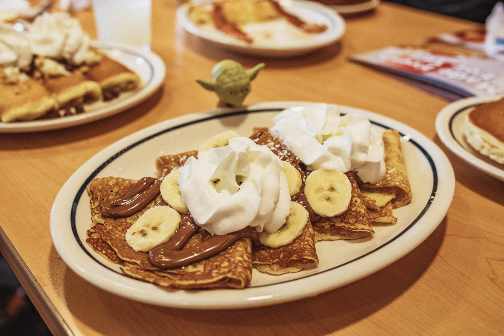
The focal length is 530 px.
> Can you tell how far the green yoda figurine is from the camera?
It's 19.2 inches away.
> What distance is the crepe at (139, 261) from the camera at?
Depth: 13.3 inches.
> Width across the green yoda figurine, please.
It's about 2.2 inches across.
